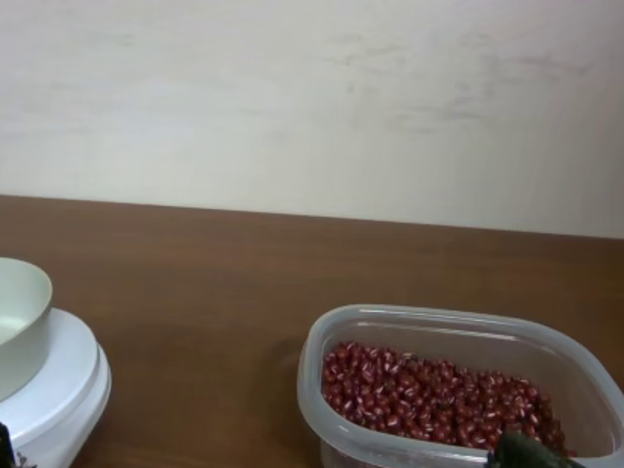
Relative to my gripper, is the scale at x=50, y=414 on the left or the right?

left

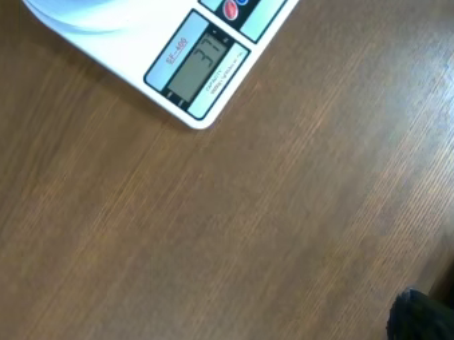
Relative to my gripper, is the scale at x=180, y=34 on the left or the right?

left

